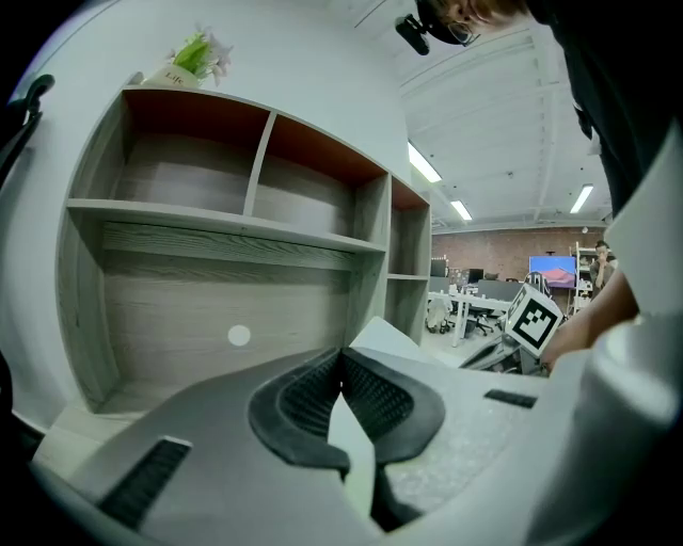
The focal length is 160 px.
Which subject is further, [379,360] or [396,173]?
[396,173]

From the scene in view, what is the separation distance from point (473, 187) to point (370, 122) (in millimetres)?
3389

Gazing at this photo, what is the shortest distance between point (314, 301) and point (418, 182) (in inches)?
132.80

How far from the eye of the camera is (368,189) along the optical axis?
1.447ft

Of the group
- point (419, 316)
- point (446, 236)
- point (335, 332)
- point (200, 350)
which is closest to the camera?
point (200, 350)

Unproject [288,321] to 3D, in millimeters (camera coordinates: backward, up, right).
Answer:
(-382, -128, -128)

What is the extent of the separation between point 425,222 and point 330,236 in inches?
17.39

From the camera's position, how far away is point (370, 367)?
7.4 centimetres

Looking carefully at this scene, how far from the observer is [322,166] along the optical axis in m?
0.380

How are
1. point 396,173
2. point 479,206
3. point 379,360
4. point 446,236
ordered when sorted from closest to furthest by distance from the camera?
point 379,360 → point 396,173 → point 479,206 → point 446,236

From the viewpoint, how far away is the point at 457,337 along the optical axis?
2.043 m

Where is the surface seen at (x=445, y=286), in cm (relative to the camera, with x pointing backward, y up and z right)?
(-222.5, -24.5, 163.1)

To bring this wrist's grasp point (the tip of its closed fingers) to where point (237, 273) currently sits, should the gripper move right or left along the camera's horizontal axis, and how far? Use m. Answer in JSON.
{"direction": "left", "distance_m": 0.224}

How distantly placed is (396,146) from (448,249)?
4765mm

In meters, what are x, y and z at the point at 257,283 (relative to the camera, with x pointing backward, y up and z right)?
(-0.333, -0.028, -0.182)

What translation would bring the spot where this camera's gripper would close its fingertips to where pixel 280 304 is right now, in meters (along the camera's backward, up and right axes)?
(-0.257, -0.028, -0.151)

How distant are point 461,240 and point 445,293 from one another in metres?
2.906

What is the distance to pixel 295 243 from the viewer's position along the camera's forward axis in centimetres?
36.3

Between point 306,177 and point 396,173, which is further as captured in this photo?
point 396,173

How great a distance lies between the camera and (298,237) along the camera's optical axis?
0.284 metres

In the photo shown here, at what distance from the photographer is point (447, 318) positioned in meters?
2.686

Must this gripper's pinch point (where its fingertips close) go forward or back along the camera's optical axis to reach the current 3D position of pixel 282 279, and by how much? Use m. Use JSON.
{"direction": "forward", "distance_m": 0.256}

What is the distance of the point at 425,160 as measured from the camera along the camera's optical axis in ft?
5.417

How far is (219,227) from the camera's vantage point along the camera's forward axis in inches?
8.78

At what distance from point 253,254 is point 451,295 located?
2610mm

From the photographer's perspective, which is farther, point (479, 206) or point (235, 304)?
point (479, 206)

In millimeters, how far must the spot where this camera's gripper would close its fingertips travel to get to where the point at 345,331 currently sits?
405
